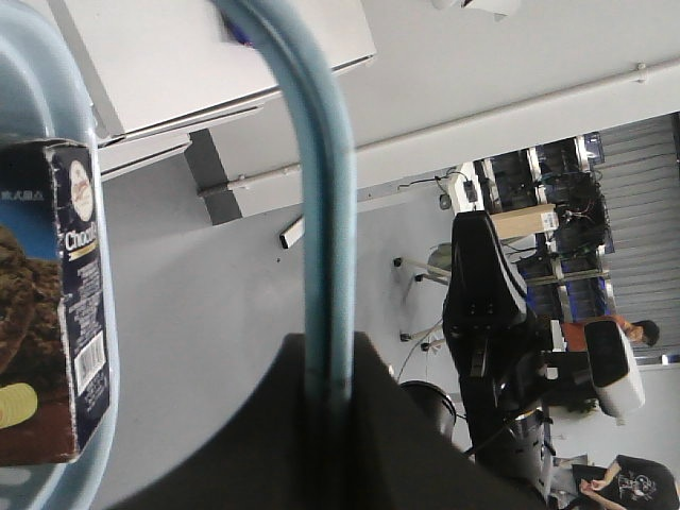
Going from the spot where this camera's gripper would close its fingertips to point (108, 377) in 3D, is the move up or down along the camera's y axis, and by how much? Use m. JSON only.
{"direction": "down", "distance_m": 0.041}

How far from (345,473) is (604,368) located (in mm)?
308

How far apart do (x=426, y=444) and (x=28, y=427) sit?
207mm

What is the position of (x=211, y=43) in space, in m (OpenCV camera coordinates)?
(-0.136, -0.220, 0.604)

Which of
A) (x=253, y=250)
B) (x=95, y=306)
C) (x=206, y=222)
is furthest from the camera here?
(x=253, y=250)

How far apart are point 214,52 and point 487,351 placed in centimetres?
44.7

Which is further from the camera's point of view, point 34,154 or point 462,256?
point 462,256

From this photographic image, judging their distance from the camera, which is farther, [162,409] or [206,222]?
[206,222]

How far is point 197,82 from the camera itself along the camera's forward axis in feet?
1.842

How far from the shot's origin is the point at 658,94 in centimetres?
116.9

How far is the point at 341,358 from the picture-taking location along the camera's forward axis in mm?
95

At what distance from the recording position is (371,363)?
0.318ft

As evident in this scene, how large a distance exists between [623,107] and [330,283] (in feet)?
4.369

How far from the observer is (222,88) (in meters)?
0.602

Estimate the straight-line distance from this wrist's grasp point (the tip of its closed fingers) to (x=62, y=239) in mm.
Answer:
149

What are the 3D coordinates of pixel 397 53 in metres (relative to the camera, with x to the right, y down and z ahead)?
(0.164, -0.437, 1.271)

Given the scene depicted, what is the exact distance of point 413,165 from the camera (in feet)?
4.627

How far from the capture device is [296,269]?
2197 mm

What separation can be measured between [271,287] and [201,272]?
1.317 ft

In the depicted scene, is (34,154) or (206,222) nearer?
(34,154)

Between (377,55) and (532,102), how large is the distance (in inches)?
15.26

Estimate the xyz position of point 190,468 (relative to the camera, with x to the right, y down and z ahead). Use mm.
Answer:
(-17, 29, 66)

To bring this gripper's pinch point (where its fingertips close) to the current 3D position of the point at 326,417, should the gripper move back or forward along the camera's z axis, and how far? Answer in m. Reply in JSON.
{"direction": "back", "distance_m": 0.031}

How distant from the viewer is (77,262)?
0.229 meters

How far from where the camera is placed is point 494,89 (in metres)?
1.263

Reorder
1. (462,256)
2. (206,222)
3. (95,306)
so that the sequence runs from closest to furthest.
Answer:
(95,306), (462,256), (206,222)

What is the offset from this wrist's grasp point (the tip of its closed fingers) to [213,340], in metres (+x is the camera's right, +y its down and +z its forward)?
(-0.365, 0.303, 1.515)
